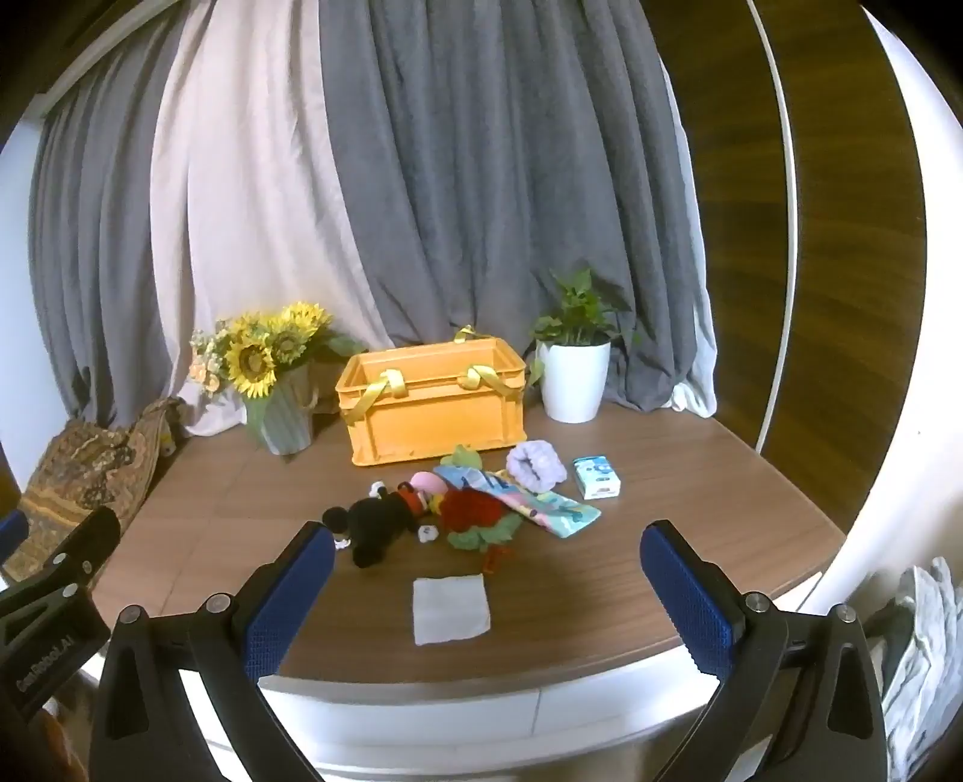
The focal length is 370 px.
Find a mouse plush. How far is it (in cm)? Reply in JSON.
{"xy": [372, 522], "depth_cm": 40.9}
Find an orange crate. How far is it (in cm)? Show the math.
Pixel: (409, 403)
Endpoints: (342, 412), (523, 389)
Span in the image = √((523 − 342)² + (412 − 389)²) = 182 px
Real span ≈ 27.4 cm
Distance = focal length × real span ÷ span in the image = 370 × 27.4 ÷ 182 = 55.7 cm
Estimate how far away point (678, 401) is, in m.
0.69
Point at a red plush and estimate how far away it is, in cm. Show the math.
Pixel: (466, 509)
Endpoints: (439, 510), (507, 508)
Span in the image = √((507 − 439)² + (510 − 508)²) = 68 px
Real span ≈ 7.8 cm
Distance = focal length × real span ÷ span in the image = 370 × 7.8 ÷ 68 = 42.4 cm
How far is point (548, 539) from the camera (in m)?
0.42
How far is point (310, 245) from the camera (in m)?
0.59
